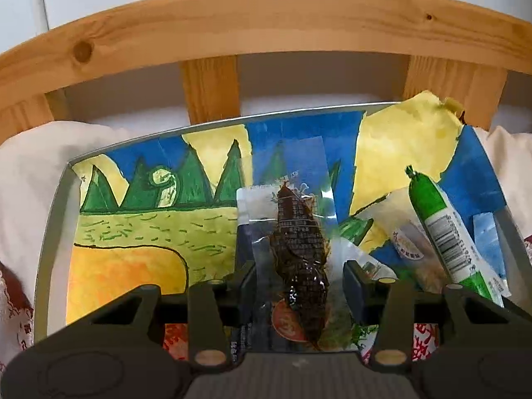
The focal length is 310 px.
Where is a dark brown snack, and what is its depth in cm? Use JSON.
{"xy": [297, 242], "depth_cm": 16.0}
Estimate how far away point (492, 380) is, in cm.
4.4
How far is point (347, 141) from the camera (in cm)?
25.5
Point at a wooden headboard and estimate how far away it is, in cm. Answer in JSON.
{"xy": [463, 49], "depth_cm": 22.5}
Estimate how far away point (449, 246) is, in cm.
13.7
